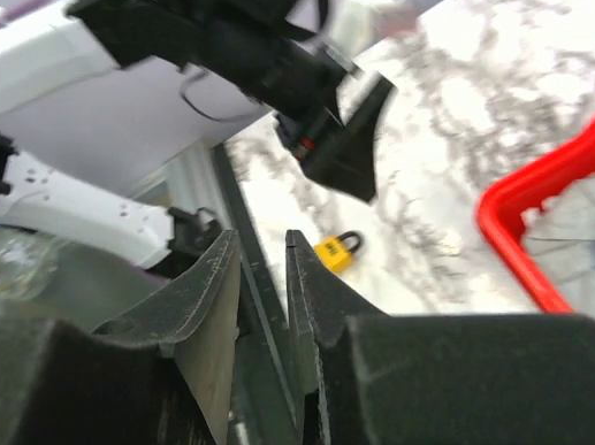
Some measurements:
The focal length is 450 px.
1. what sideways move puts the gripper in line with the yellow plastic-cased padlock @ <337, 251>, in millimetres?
Right by 81 millimetres
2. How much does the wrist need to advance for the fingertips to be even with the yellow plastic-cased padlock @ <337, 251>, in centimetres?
22.3 centimetres
